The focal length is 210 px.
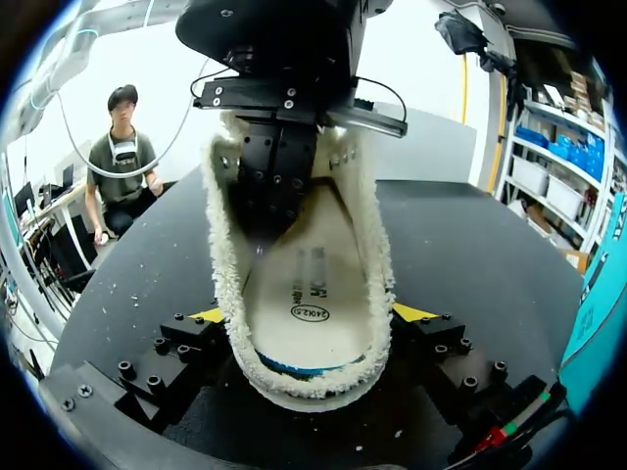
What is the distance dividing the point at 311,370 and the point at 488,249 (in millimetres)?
231

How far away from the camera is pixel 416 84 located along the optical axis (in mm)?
1164

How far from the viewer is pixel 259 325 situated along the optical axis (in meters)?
0.081

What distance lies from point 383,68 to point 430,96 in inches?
17.67

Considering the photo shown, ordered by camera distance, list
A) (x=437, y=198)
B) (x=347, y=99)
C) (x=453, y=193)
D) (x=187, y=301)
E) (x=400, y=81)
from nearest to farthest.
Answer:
(x=347, y=99), (x=187, y=301), (x=437, y=198), (x=453, y=193), (x=400, y=81)

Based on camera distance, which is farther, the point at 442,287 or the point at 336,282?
the point at 442,287

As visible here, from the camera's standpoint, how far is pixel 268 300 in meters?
0.097

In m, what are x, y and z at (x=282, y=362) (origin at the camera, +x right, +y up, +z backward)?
(-0.012, -0.048, -0.065)

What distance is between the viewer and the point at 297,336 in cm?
7.8

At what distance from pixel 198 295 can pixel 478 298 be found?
215 mm

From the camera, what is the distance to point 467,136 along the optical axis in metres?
0.329

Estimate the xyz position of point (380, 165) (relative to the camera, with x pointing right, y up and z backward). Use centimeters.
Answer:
(11.5, 11.8, -33.9)

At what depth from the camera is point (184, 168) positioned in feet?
4.305

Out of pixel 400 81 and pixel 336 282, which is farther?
pixel 400 81

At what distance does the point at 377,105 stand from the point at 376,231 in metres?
0.290

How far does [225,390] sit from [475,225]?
0.314 meters

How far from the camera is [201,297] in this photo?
126 mm

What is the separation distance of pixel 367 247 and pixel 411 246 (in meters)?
0.118

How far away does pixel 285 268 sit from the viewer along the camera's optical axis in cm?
11.7

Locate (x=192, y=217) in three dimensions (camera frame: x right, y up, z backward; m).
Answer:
(-0.154, 0.019, -0.228)

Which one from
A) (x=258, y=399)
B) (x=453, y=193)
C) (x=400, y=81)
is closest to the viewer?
(x=258, y=399)

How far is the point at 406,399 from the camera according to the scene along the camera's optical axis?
7.0 centimetres

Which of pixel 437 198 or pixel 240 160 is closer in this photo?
pixel 240 160
